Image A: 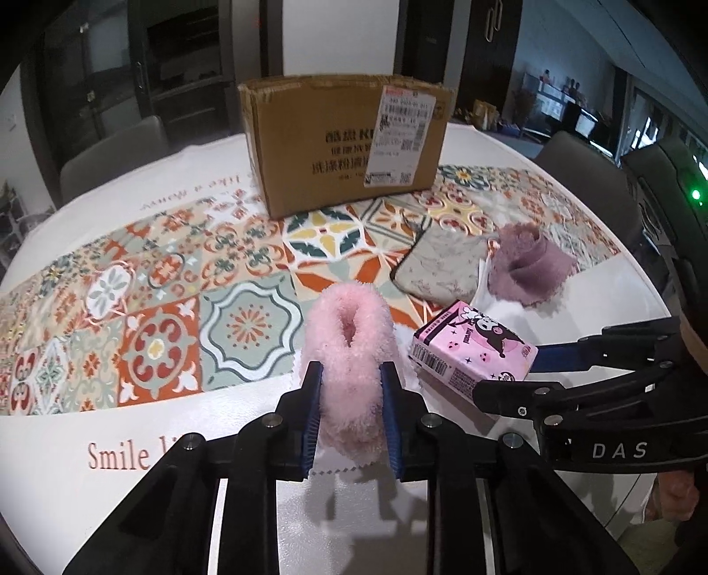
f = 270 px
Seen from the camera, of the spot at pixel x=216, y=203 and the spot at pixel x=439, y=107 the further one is the spot at pixel x=216, y=203.
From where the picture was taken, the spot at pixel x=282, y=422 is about 8 centimeters away.
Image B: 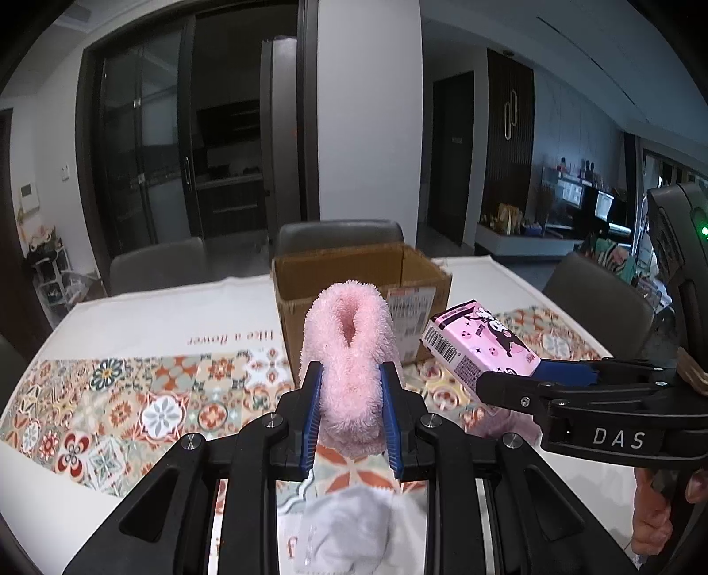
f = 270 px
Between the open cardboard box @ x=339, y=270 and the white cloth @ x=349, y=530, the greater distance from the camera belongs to the open cardboard box.
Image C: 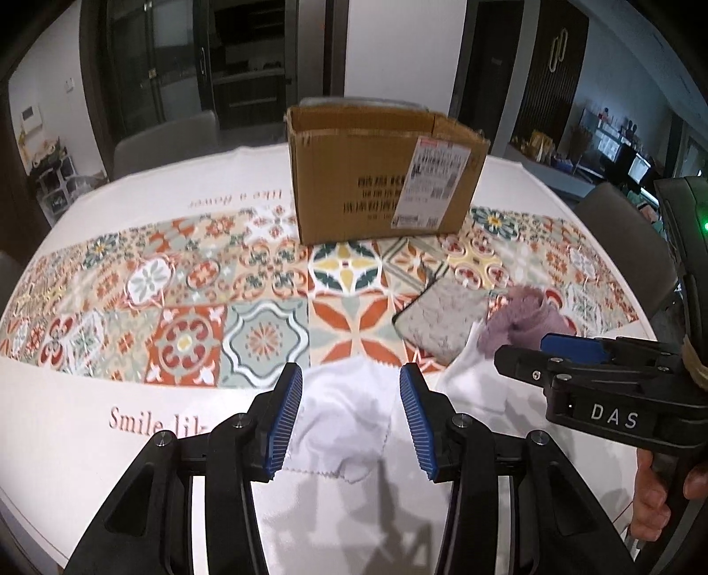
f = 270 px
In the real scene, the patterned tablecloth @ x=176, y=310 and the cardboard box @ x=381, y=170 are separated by 28 centimeters, point to point.
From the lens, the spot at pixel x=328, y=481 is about 18 centimeters away.
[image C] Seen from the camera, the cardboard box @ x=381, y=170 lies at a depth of 27 centimeters.
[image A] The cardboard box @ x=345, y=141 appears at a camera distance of 25 centimeters.
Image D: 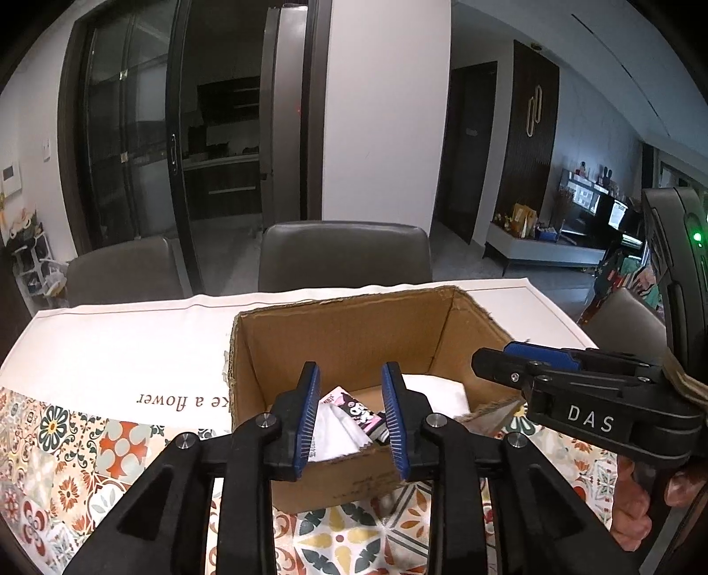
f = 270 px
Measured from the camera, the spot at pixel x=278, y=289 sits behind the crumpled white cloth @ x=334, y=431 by 35 centimeters.
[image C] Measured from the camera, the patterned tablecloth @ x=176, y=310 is 27 centimeters away.
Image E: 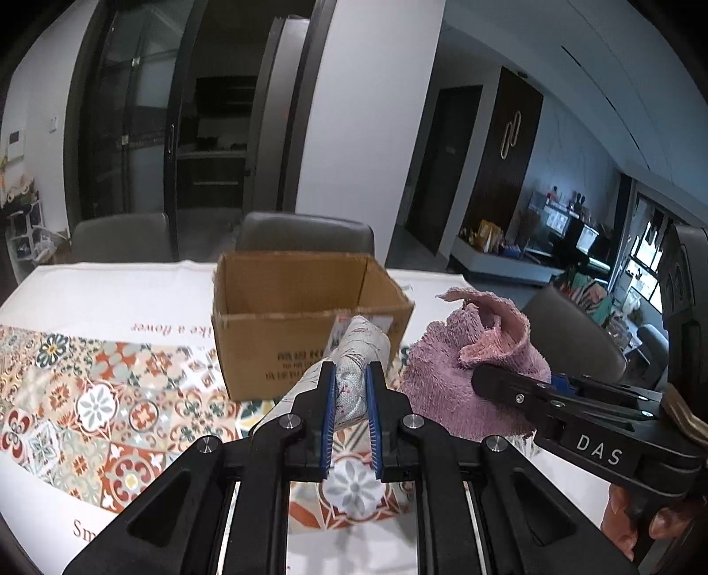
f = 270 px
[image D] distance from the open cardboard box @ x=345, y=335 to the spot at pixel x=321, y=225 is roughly 34 centimeters
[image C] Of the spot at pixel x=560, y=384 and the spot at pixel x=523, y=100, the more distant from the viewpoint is the spot at pixel x=523, y=100.
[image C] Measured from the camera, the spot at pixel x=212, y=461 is 6 centimeters away.
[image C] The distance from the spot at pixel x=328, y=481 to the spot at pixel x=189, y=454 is 15 centimeters.
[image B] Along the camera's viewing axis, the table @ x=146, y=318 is 52 centimeters out.
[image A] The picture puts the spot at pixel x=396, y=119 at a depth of 25 centimeters.
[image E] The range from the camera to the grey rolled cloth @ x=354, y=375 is 11 centimeters.
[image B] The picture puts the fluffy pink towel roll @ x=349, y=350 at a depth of 12 centimeters.
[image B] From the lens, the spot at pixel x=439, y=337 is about 16 centimeters away.
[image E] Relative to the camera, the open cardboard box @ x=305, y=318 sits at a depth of 28 centimeters.
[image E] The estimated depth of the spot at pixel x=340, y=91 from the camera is 105 centimeters.
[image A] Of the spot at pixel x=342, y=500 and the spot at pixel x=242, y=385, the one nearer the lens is the spot at pixel x=342, y=500.
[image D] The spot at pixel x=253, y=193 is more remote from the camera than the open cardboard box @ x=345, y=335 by 255 centimeters.
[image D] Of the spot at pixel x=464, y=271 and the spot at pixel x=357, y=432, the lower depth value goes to the spot at pixel x=357, y=432.
